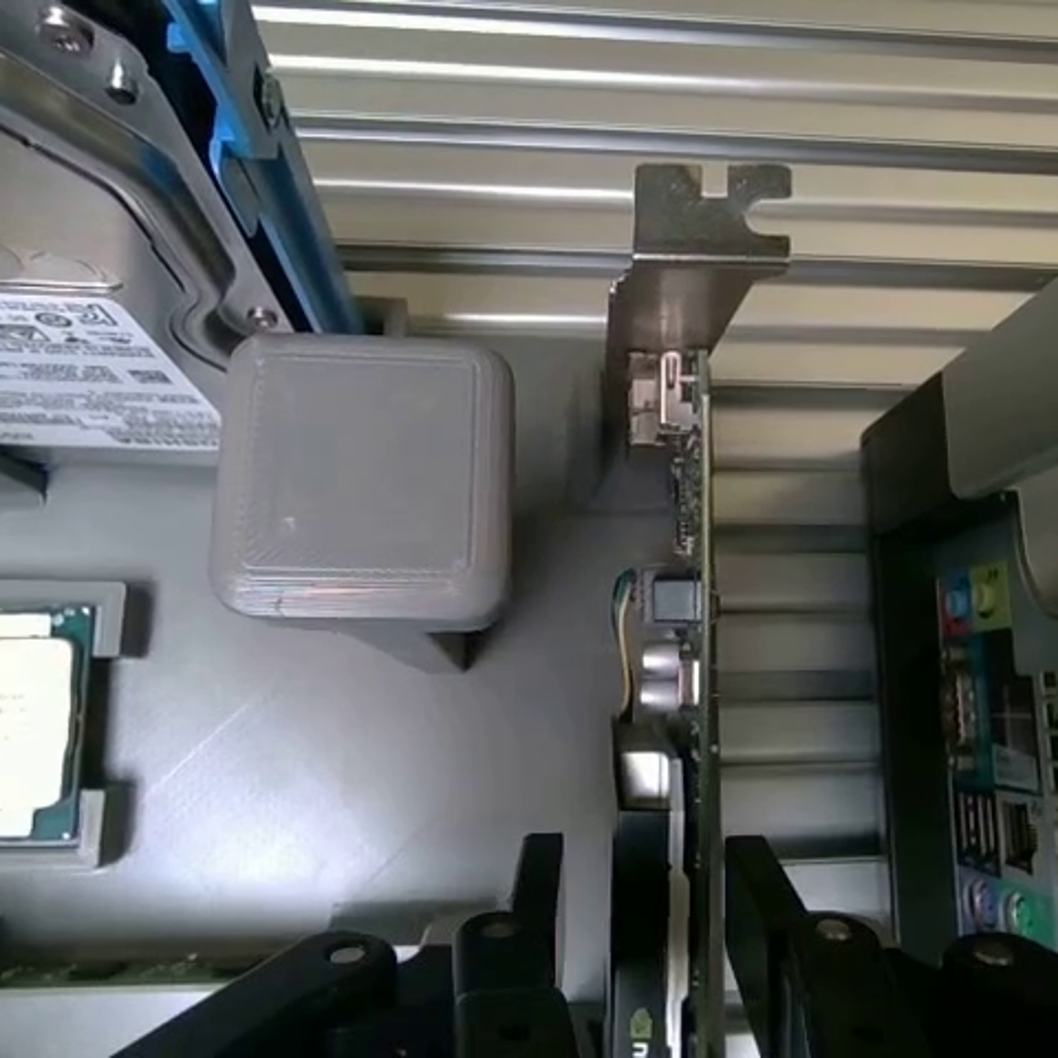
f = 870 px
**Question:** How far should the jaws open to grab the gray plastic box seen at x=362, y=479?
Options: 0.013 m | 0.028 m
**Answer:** 0.028 m

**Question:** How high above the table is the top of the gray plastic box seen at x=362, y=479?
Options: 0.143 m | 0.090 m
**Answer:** 0.143 m

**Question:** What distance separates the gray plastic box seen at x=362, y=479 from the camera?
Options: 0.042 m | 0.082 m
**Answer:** 0.082 m

